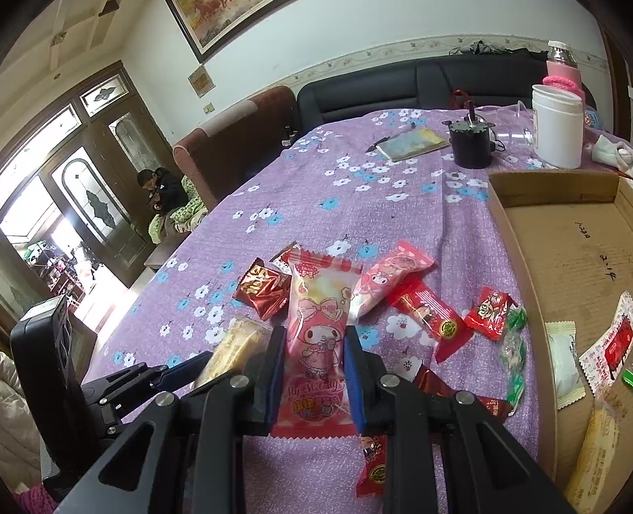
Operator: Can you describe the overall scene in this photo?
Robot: A black gripper reaches over a table covered with a purple flowered cloth, where wrapped snacks and sweets are scattered near an open cardboard box. A white tub, a pink-topped bottle and a black container stand toward the far side of the table. Behind it are dark and brown sofas, a seated person and a large wooden door with glass panels.
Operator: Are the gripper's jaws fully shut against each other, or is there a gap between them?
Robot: There is a gap between the jaws, so the gripper is at least partly open.
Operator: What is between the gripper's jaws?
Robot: A pink snack packet
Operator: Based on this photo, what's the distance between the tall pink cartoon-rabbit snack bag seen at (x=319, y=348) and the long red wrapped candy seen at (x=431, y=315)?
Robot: about 8.8 centimetres
